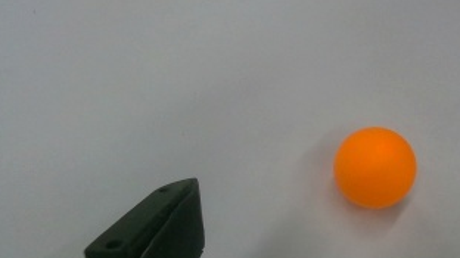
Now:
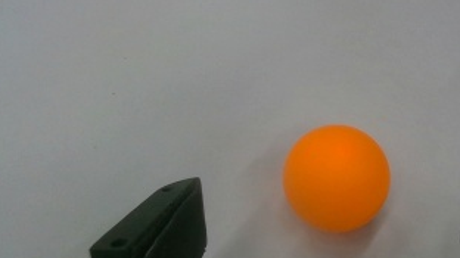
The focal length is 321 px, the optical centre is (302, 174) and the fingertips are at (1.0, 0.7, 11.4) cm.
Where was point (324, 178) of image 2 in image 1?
[367, 168]
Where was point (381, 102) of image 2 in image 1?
[407, 112]
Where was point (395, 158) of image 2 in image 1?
[418, 159]
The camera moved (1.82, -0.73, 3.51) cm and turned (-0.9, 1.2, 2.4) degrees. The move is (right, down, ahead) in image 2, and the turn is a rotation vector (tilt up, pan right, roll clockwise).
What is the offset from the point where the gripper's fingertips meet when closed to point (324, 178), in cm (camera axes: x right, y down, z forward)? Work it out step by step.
In image 1: (367, 168)
Lens distortion: small
Without the rotation = (367, 168) rotated by (0.9, -1.2, -2.4) degrees = (360, 160)
Shift in x = 360 − 324 = 36 px
Pixels from centre = 360 − 302 = 58 px
Depth = (focal length × move right − pixels from centre × move ahead) ÷ shift = (321 × 1.82 − 58 × 3.51) ÷ 36 = (584.22 − 203.58) ÷ 36 = 380.64 ÷ 36 = 10.6 cm
Right of the camera = (x − centre x) × depth ÷ focal length = (324 − 302) × 10.6 ÷ 321 = 0.7 cm
Down from the camera = (y − centre y) × depth ÷ focal length = (178 − 174) × 10.6 ÷ 321 = 0.1 cm
Offset = (right, down, depth) − fingertips = (0.7, 0.1, 10.6) − (1.0, 0.7, 11.4) = (-0.3, -0.6, -0.8) cm
Between the fingers? yes
